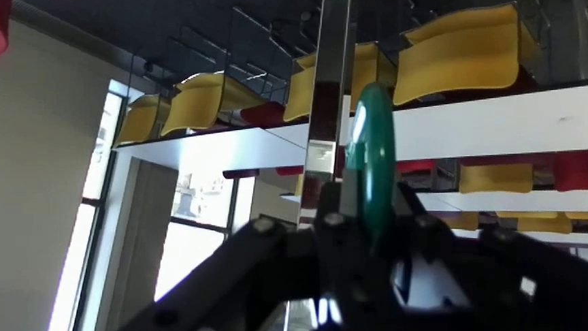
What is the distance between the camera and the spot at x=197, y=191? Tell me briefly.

451 cm.

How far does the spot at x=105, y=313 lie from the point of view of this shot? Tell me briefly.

I'd estimate 373 cm.

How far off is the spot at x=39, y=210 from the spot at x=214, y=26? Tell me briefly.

Estimated: 184 cm.

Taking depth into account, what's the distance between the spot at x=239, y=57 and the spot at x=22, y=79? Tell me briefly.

Roughly 155 cm.

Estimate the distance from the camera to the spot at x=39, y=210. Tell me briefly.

Its depth is about 330 cm.

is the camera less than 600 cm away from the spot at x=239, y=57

yes

